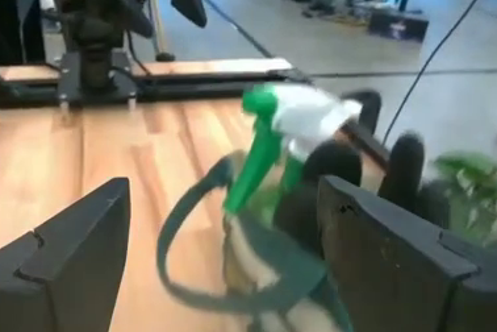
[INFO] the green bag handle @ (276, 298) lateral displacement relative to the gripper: 3.3 centimetres right
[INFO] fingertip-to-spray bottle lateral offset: 4.9 centimetres right
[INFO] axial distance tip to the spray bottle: 11.9 centimetres
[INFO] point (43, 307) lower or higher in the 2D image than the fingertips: lower
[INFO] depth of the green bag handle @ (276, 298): 20.9 centimetres
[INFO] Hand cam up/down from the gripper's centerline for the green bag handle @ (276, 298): down
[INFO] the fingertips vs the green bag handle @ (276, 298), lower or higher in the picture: higher
